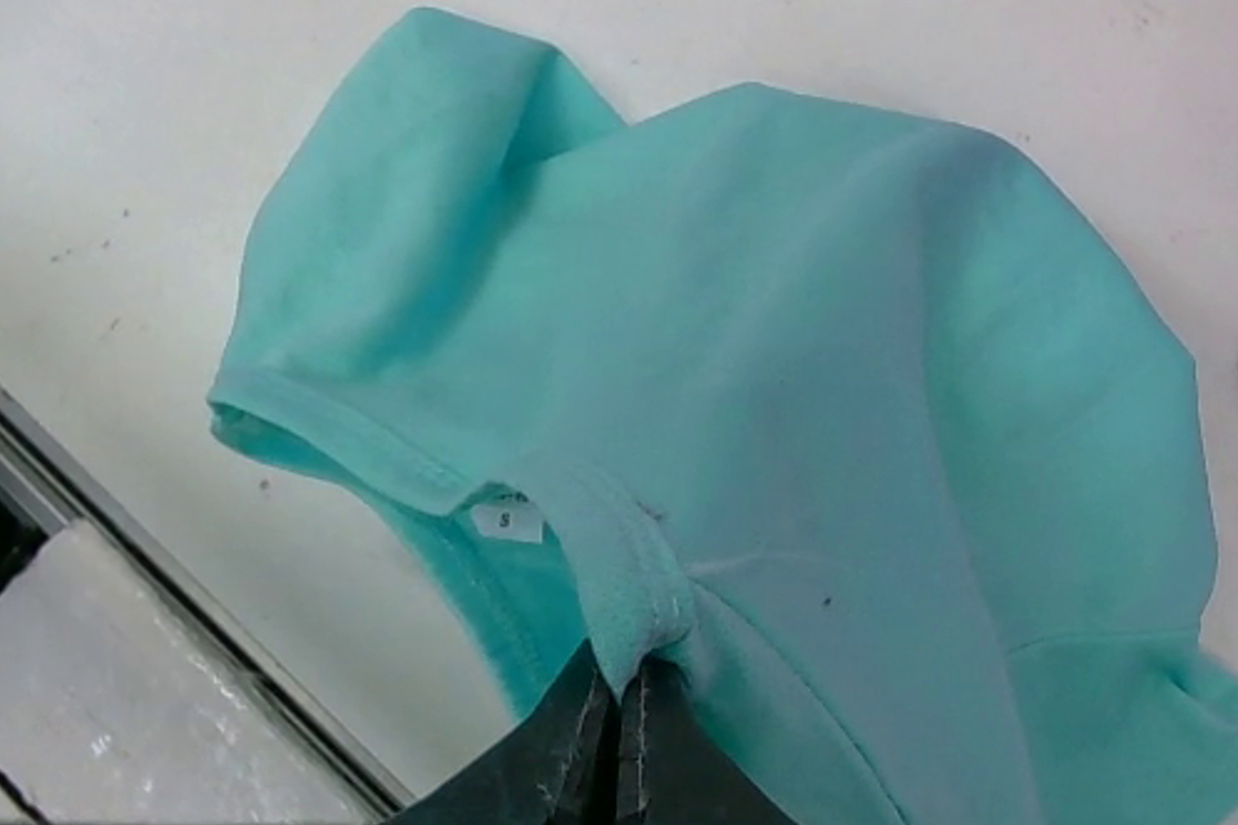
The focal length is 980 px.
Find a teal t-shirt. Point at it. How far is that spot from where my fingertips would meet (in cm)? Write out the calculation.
Where the fingertips would meet: at (624, 662), depth ≈ 14.9 cm
Teal t-shirt: at (759, 383), depth ≈ 24.2 cm
Ahead = object depth - fingertip depth = 24.2 - 14.9 = 9.3 cm
Right of the fingertips ≈ 3.0 cm
Down from the fingertips ≈ -5.7 cm
Straight-line distance = sqrt(ahead^2 + right^2 + down^2) = sqrt(9.3^2 + 3.0^2 + (-5.7)^2) = 11.3 cm
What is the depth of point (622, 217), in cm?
31.0
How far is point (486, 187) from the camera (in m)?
0.322
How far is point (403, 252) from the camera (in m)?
0.299
